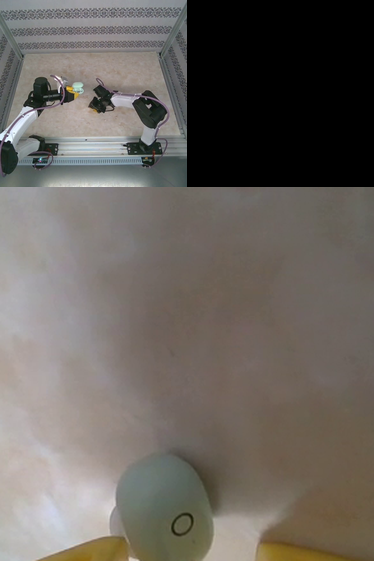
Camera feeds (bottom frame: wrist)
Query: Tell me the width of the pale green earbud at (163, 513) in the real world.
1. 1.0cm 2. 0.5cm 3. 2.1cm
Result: 3
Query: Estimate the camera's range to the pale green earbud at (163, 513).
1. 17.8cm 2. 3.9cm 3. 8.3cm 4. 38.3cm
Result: 3
